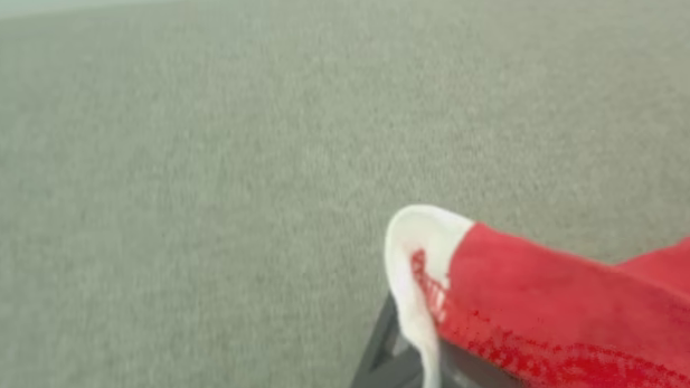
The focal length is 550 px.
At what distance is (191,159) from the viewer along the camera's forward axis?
0.20 meters

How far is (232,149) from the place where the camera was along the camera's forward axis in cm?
19.8

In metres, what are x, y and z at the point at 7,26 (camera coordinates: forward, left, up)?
(0.284, 0.158, 0.078)

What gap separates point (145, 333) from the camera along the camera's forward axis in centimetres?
14.8

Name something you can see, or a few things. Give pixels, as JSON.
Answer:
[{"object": "white-edged hem", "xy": [423, 290]}]

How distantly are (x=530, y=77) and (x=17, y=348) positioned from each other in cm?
20.0

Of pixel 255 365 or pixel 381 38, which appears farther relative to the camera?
pixel 381 38

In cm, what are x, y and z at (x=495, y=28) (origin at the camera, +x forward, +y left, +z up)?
(25.7, -7.1, 7.7)

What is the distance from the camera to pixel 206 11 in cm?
28.1

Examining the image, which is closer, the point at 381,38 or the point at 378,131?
the point at 378,131

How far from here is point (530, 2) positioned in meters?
0.28

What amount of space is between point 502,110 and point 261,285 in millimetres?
114

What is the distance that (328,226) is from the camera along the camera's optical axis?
17.0cm

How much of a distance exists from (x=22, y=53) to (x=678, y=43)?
0.29 meters

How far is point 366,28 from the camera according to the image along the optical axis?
261 millimetres

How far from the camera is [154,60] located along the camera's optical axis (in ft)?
0.81

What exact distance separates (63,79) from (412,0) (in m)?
0.16
